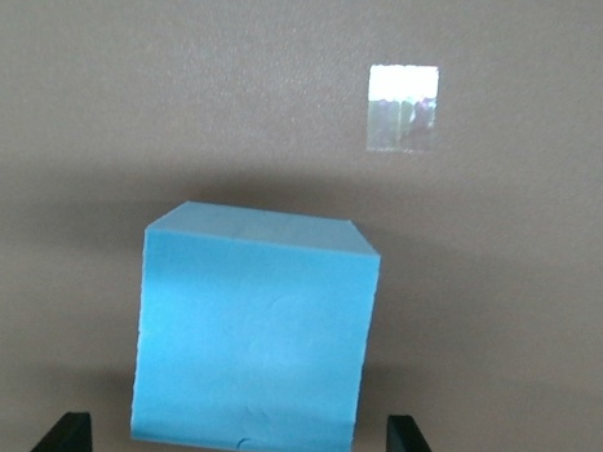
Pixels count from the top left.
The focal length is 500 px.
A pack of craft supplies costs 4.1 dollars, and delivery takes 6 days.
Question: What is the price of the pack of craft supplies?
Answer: 4.1 dollars

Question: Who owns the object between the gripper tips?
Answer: I can't tell who owns it from a photo.

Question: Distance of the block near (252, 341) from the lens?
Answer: ~12.9 cm

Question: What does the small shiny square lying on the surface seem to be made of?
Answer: Clear plastic film or tape

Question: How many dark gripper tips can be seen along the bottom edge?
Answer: Two

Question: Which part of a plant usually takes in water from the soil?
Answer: The roots

